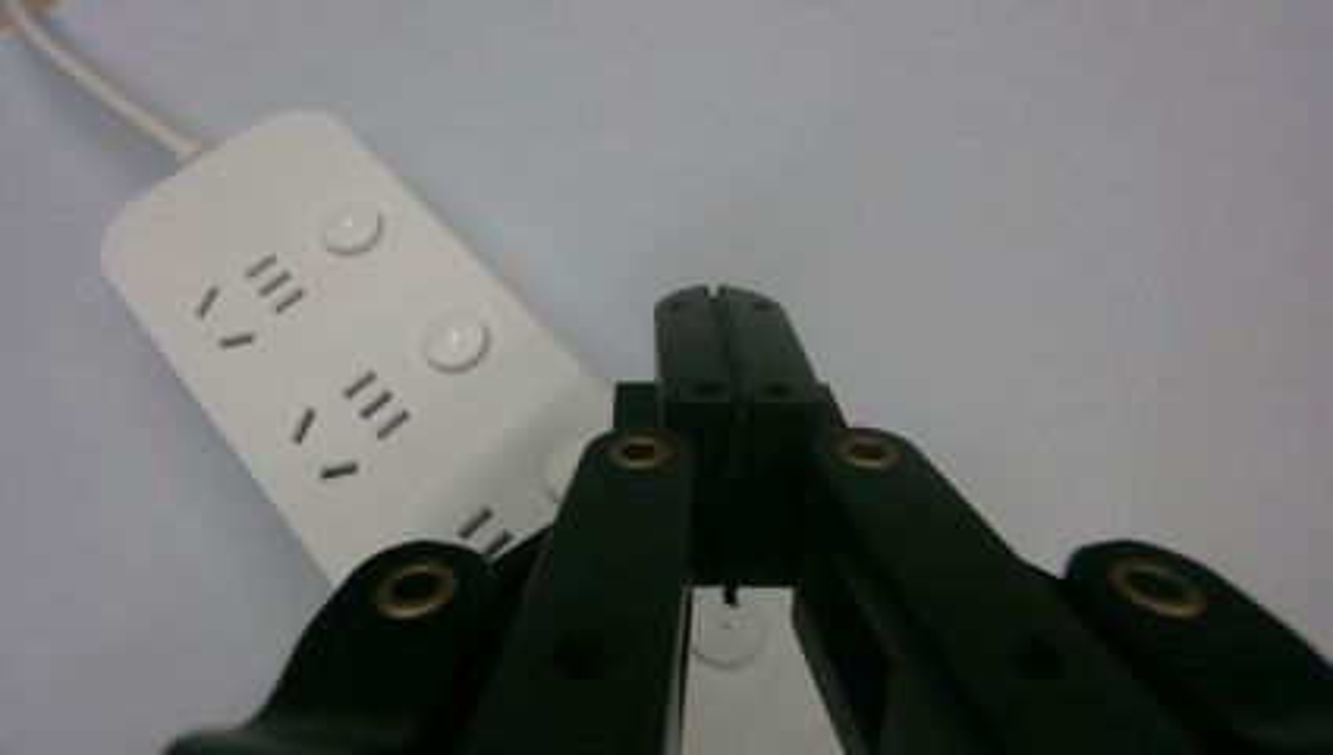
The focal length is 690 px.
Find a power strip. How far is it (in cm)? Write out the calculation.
Location: (403, 407)
Opposite edges: (233, 442), (475, 262)
Apparent size = √((475 - 233)² + (442 - 262)²) = 302 px
Actual size ≈ 6.6 cm
Depth = focal length · actual size / apparent size = 690 · 6.6 / 302 = 15.1 cm
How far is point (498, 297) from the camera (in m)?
0.162
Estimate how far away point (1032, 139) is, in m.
0.217
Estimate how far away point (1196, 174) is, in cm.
21.2
